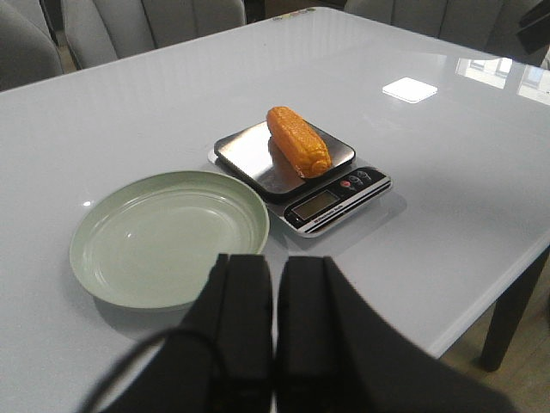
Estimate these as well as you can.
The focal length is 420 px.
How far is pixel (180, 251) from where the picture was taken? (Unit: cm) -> 44.0 centimetres
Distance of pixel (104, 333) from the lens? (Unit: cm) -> 37.3 centimetres
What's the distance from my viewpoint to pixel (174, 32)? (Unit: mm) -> 1229 millimetres
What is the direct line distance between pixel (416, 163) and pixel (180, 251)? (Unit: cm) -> 32.9 centimetres
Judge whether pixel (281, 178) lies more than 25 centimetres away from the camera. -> yep
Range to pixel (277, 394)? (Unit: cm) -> 7.8 centimetres
